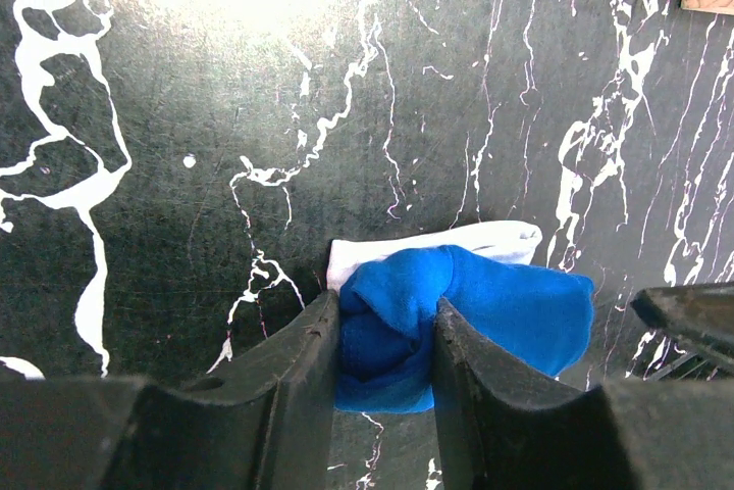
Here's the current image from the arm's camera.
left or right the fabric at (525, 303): right
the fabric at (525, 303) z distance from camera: 0.153 m
